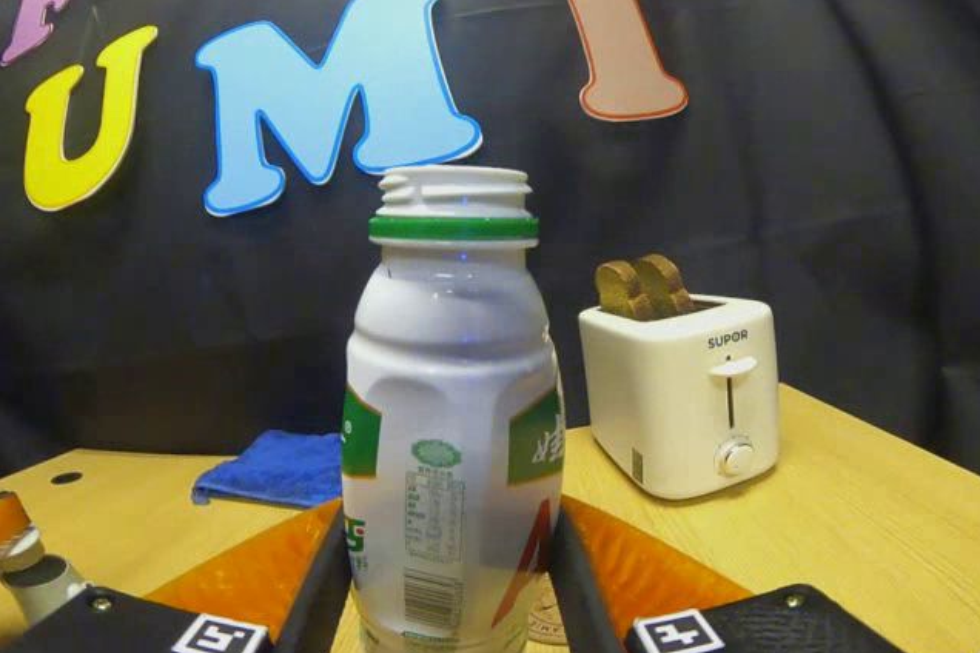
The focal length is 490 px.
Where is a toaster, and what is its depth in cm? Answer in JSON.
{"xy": [684, 367], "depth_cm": 30.3}
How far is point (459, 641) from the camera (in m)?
0.104
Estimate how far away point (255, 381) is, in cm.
58.8
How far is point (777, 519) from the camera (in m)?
0.255
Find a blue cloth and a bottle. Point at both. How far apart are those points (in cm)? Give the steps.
Blue cloth: at (281, 470), depth ≈ 47.3 cm
Bottle: at (452, 424), depth ≈ 9.1 cm
Offset in the image plane ≈ 25.6 cm
Depth offset = 47.3 − 9.1 = 38.2 cm
Total distance = √(offset in the image plane² + depth offset²) = √(25.6² + 38.2²) = 46.0 cm
